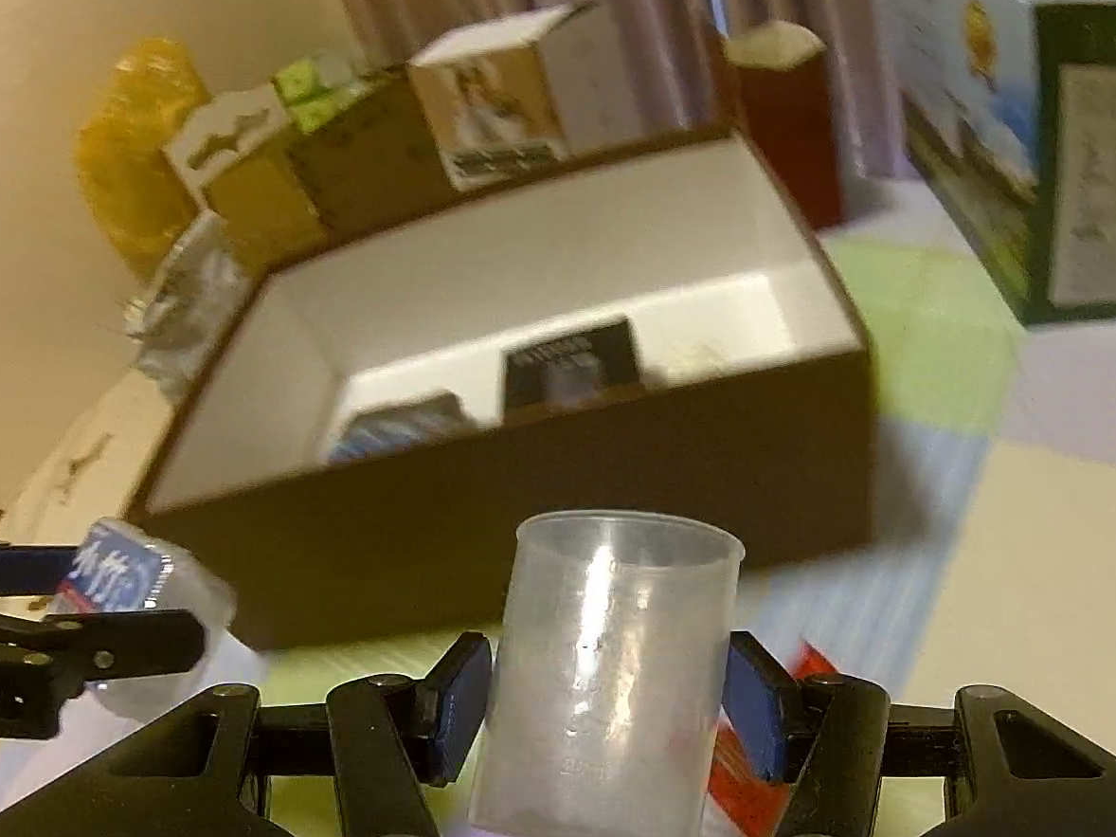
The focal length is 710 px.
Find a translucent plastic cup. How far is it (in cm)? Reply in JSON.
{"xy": [620, 602], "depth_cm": 12.4}
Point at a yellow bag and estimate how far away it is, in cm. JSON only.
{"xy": [141, 204], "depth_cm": 122.0}
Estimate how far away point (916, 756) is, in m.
0.09
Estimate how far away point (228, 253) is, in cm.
106.6
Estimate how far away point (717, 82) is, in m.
0.46
